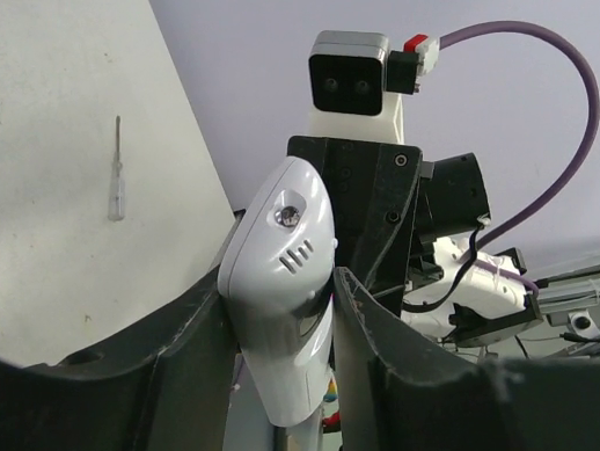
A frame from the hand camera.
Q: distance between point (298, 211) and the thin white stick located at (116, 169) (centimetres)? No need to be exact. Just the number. 45
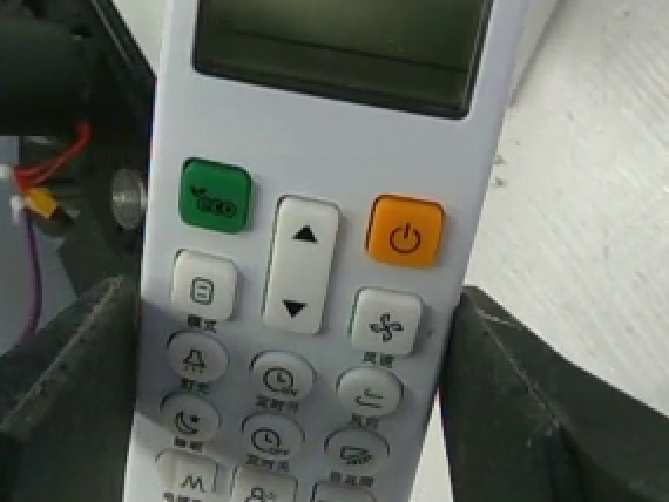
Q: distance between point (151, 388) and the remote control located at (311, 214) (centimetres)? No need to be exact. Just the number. 4
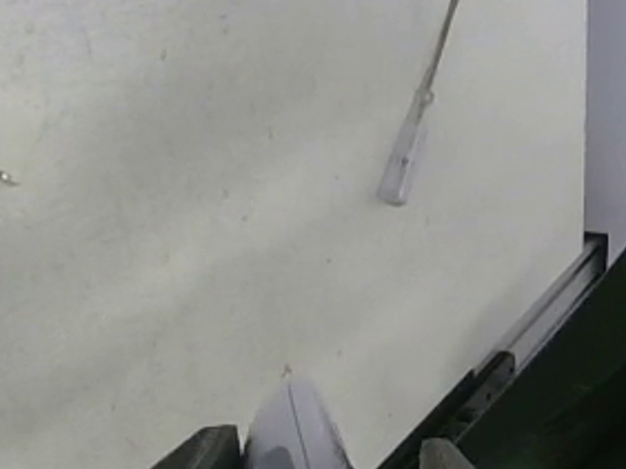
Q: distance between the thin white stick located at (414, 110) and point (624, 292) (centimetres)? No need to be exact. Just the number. 31
